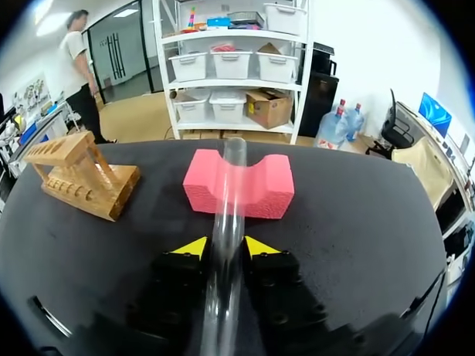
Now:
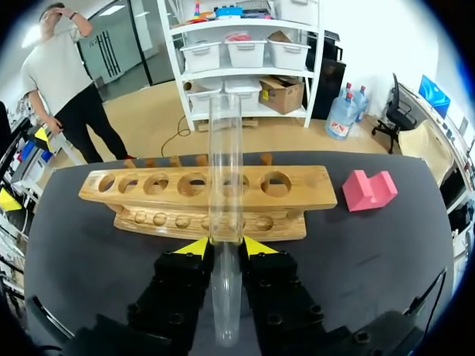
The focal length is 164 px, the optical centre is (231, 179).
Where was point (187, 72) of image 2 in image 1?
[175, 81]
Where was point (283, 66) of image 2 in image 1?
[268, 78]
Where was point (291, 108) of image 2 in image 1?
[277, 123]
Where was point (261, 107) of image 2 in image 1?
[246, 120]
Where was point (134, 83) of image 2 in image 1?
[137, 88]
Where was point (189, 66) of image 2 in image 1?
[177, 75]
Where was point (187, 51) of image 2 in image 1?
[175, 60]
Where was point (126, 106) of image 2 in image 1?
[125, 109]
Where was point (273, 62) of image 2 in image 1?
[258, 73]
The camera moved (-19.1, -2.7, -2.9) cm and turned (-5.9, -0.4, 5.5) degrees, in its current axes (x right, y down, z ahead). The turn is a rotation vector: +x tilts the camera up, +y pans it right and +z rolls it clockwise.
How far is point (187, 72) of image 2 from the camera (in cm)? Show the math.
Match in image 1: (175, 81)
Lens distortion: too large to triangulate
Estimated depth ≈ 108.1 cm
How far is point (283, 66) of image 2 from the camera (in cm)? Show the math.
Match in image 1: (268, 78)
Lens distortion: too large to triangulate
Estimated depth ≈ 99.1 cm
